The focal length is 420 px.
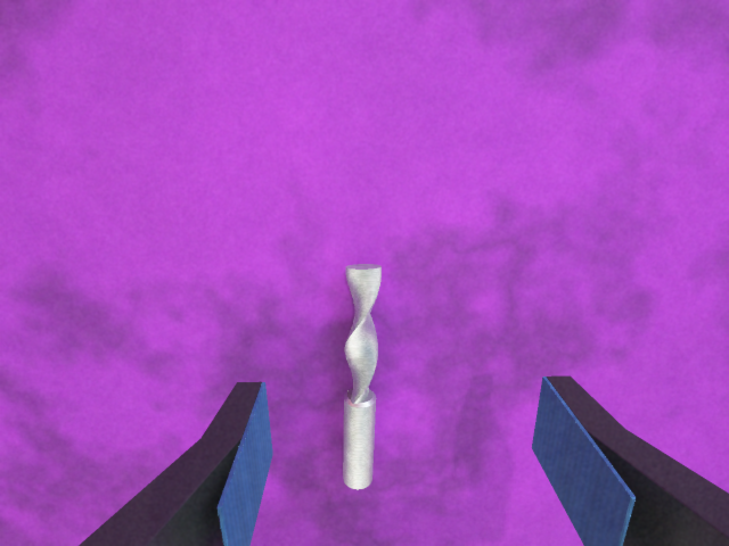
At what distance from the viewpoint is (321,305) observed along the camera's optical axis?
129 mm

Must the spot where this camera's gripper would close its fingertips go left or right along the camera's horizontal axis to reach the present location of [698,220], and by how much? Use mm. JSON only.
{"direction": "right", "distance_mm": 85}

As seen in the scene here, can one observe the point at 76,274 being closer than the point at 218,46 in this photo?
No

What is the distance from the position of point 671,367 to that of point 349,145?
0.405 ft

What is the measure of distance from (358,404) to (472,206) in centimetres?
6.8

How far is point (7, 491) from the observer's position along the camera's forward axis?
0.157 m

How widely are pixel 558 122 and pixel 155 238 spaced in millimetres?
115

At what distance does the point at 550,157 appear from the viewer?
11.3 cm

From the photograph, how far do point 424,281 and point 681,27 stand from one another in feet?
0.290

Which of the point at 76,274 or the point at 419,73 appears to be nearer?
the point at 419,73

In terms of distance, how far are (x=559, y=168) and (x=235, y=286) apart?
0.098 m

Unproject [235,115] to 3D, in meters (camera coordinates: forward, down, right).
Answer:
(0.110, -0.041, -0.034)

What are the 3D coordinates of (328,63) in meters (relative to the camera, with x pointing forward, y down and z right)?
(0.105, -0.052, -0.009)

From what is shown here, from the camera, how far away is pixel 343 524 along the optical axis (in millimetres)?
161

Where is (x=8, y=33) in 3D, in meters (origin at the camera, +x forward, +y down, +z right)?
(0.104, -0.059, -0.088)

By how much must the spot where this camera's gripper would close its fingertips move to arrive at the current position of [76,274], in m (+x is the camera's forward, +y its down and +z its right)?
(0.029, -0.033, -0.095)

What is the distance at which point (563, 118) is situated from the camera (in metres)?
0.109

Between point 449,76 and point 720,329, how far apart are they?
0.372ft

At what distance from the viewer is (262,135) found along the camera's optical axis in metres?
0.111

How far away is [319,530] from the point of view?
16.3cm

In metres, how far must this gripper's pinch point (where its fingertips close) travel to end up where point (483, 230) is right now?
0.056

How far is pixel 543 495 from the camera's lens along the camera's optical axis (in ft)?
0.508

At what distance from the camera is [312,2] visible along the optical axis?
0.330 feet
